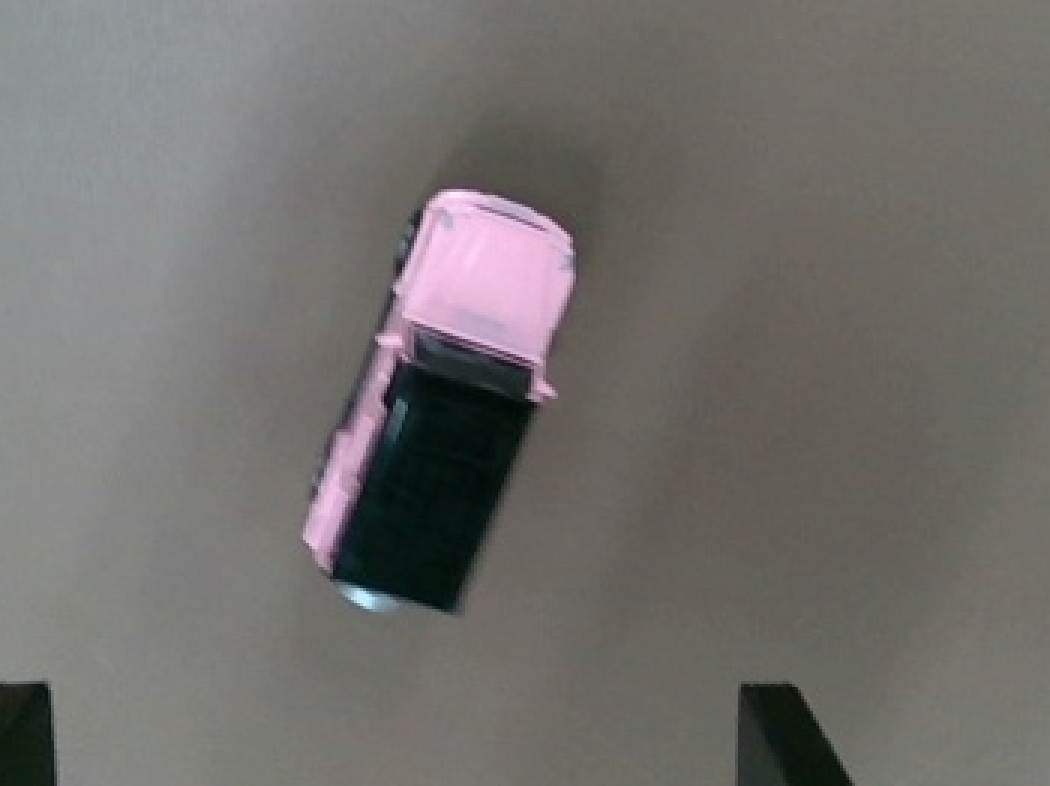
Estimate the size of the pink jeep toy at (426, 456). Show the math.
True span ≈ 12.8 cm
Endpoints: (373, 606), (517, 205)
Apparent span = √((517 − 373)² + (606 − 205)²) = 426 px
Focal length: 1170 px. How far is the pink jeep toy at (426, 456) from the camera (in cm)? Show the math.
Depth = focal length × true span ÷ apparent span = 1170 × 12.8 ÷ 426 = 35.2 cm
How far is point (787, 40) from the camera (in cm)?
38.3
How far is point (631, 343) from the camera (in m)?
0.394
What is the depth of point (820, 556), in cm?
41.7
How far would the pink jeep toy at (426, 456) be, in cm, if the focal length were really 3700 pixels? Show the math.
Depth = focal length × true span ÷ apparent span = 3700 × 12.8 ÷ 426 = 111.2 cm
